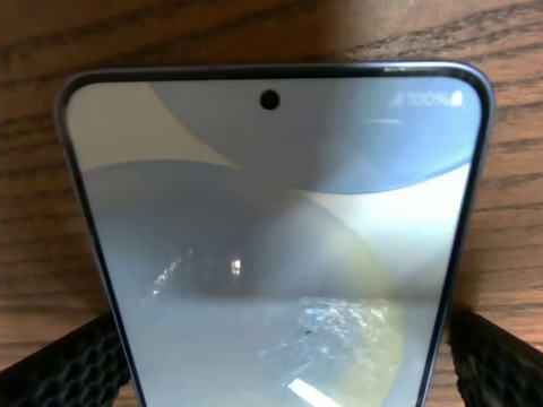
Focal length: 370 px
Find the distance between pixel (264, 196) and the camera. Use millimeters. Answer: The depth is 74 mm.
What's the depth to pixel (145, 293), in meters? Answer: Depth: 0.086 m.
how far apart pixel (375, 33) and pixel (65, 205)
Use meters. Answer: Around 0.074 m.
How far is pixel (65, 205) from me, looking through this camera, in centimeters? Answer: It's about 8.3 cm away.
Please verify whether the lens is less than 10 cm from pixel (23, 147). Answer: yes
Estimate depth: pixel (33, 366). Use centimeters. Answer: 6.8 cm, roughly.
